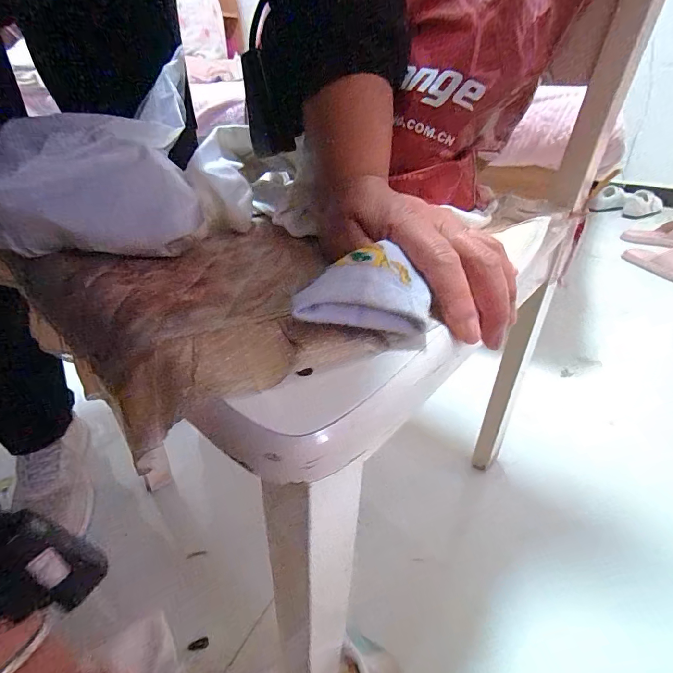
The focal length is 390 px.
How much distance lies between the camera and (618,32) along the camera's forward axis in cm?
31.6

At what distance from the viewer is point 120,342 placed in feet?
0.65

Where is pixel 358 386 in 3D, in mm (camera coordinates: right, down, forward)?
(9, 22, 168)

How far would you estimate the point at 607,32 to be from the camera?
0.32 meters

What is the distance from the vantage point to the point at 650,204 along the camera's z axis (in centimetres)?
153.5

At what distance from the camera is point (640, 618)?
44.06 inches

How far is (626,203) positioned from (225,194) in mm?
1845

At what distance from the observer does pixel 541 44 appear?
283mm

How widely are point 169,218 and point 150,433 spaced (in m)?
0.15

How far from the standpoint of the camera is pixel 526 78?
29.2 cm

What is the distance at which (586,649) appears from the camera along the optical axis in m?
1.15

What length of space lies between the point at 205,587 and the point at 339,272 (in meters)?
0.47

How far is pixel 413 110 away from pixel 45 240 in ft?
0.92

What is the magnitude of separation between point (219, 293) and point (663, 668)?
1.55 m

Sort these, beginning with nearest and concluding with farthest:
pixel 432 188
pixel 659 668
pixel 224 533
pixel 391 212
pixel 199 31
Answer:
pixel 391 212 → pixel 432 188 → pixel 199 31 → pixel 224 533 → pixel 659 668

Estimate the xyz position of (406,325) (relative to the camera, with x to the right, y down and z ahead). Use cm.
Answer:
(3.4, -0.5, 18.5)

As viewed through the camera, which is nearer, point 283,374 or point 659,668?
point 283,374

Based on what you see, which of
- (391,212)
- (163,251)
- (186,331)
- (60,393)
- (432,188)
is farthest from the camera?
(60,393)

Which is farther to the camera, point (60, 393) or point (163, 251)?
point (60, 393)

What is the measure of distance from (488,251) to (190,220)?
0.19 metres

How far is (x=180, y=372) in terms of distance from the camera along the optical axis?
0.566 ft

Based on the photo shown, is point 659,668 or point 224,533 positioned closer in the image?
point 224,533

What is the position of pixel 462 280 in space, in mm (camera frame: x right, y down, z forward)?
(67, -29, 205)
